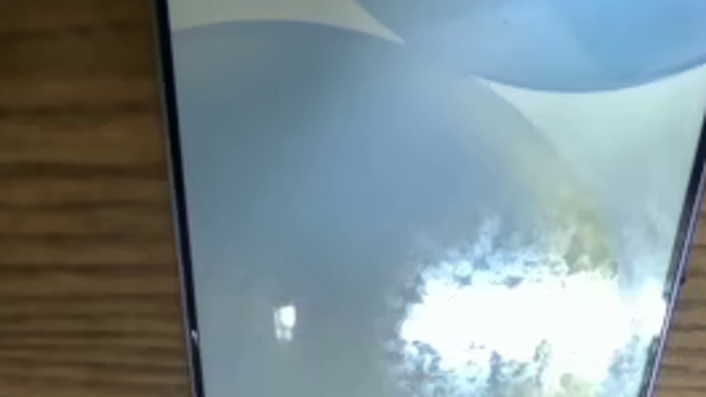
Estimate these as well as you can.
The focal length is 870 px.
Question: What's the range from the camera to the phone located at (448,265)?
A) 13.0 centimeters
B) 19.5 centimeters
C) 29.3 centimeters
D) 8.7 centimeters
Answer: A

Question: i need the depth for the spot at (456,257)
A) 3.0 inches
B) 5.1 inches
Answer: B

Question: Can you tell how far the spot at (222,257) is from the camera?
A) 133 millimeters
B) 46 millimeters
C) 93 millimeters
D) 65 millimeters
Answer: A

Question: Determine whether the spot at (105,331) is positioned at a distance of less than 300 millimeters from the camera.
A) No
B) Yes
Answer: B

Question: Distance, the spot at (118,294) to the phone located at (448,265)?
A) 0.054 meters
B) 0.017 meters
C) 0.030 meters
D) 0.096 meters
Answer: A

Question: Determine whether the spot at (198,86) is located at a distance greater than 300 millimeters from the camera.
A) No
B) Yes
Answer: A

